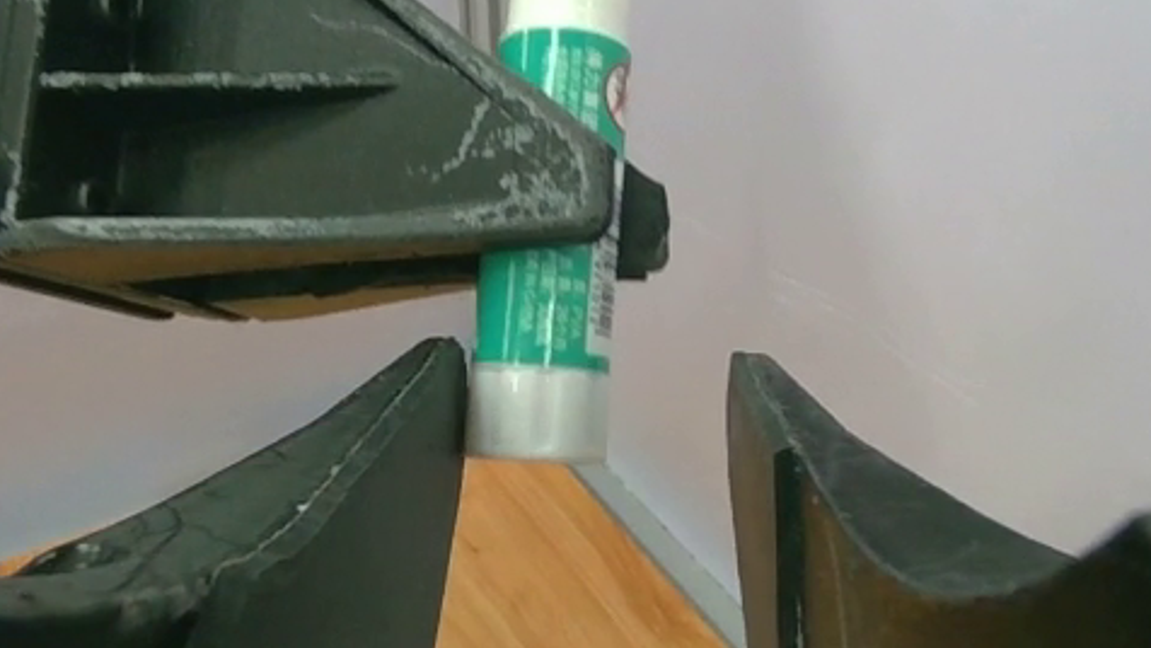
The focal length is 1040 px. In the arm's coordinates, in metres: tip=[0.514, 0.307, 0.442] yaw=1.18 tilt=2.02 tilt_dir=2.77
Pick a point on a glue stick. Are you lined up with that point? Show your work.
Glue stick: pixel (550, 308)
Spot straight below the gripper: (593, 365)
Offset right in the image ≈ -0.006 m
Offset up in the image ≈ -0.008 m (measured parallel to the ground, though from here the point appears above the landing spot)
Image right, in the arm's axes = (cos(yaw), sin(yaw)) = (cos(1.18), sin(1.18)) = (0.381, 0.925)
Image up, in the arm's axes = (-sin(yaw), cos(yaw)) = (-0.925, 0.381)
Move = offset right × image right + offset up × image up = -0.006 × (0.381, 0.925) + (-0.008) × (-0.925, 0.381) = (0.005, -0.009) m
New position = tip + move = (0.514, 0.307) + (0.005, -0.009) = (0.519, 0.298) m
Length of the move = √(0.005² + (-0.009)²) = 0.010 m
Lined up (within 0.02 m)? 0.010 < 0.02, so yes
